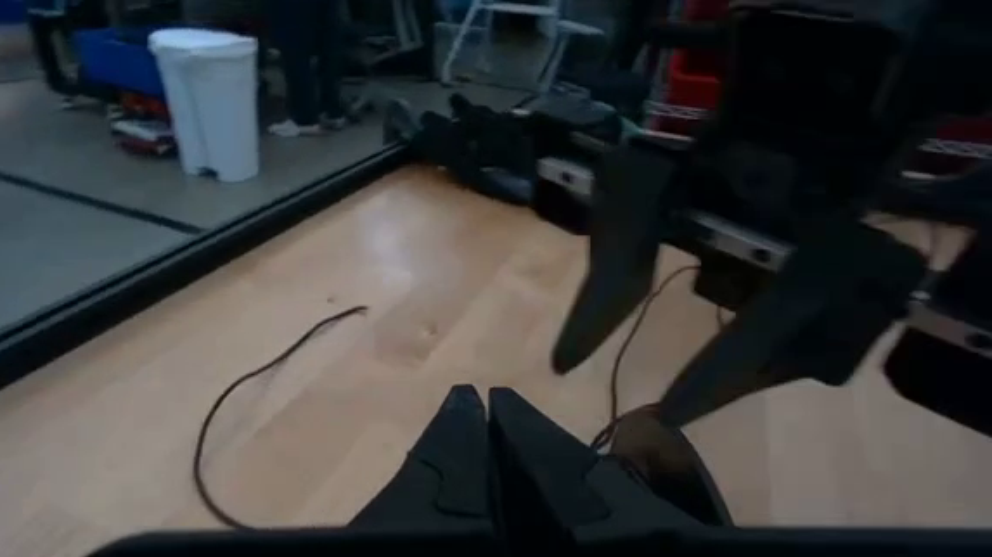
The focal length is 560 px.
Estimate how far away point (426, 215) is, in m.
0.482
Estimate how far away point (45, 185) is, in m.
2.469
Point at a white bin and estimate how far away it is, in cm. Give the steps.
Position in the image: (205, 57)
Edge pixels: (168, 106), (254, 104)
Apparent size = sqrt((254 - 168)^2 + (106 - 104)^2) = 86 px
True size ≈ 38.9 cm
Depth = focal length * true size / apparent size = 560 * 38.9 / 86 = 253.3 cm
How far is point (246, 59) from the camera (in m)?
2.415
